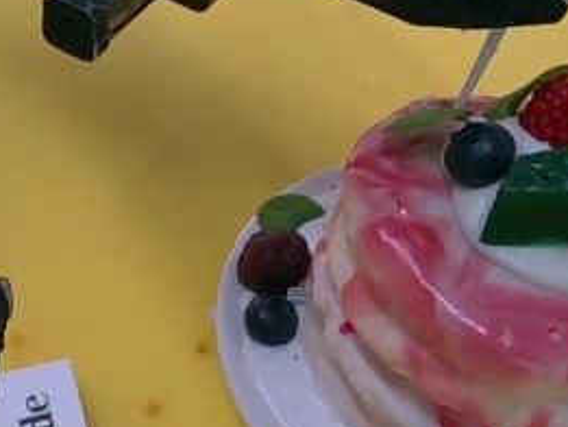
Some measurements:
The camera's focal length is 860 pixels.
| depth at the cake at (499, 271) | 0.170 metres |
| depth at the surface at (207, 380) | 0.221 metres |
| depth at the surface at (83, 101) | 0.275 metres |
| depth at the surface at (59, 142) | 0.262 metres |
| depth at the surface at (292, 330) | 0.215 metres |
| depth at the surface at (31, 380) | 0.206 metres |
